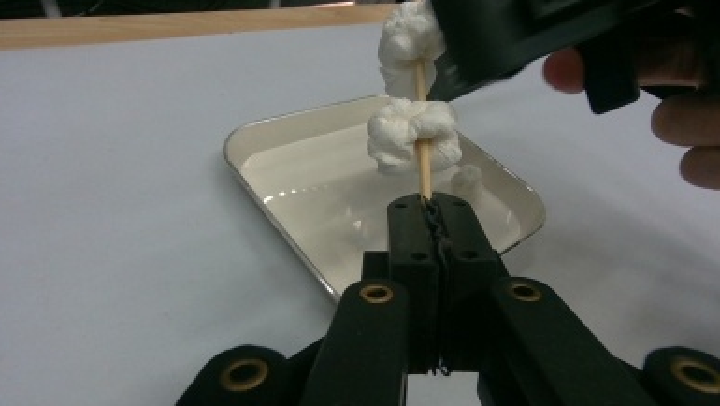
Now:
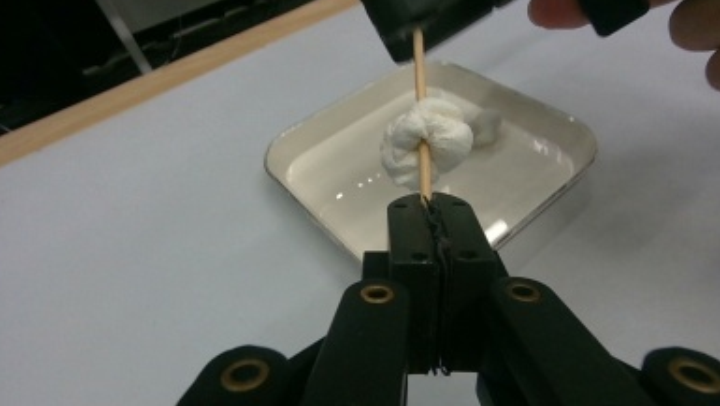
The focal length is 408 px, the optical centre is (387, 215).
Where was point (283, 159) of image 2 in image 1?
[244, 151]
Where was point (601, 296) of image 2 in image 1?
hidden
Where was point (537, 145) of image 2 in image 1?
[494, 204]
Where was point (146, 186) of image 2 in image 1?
[64, 137]
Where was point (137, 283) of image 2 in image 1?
[30, 247]
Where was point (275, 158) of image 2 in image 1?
[237, 147]
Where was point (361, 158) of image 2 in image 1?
[326, 171]
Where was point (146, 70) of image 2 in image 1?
[52, 14]
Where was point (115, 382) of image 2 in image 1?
out of view
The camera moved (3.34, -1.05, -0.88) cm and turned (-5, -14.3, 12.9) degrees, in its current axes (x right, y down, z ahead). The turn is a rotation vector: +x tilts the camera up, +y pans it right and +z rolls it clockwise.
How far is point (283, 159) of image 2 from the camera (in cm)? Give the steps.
In image 1: (244, 151)
Lens distortion: small
Without the rotation = (244, 151) rotated by (5, 14.3, -12.9) degrees = (335, 140)
Disparity in x = 335 - 283 = 52 px
Pixels from centre = 335 - 387 = -52 px
Depth = (focal length * move right - pixels from centre * move ahead) / disparity = (408 * 3.34 - (-52) * (-0.88)) / 52 = (1362.72 - 45.76) / 52 = 1316.96 / 52 = 25.3 cm
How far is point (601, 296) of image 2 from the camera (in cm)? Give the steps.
In image 1: hidden, so can't triangulate
Depth ≈ 18.1 cm
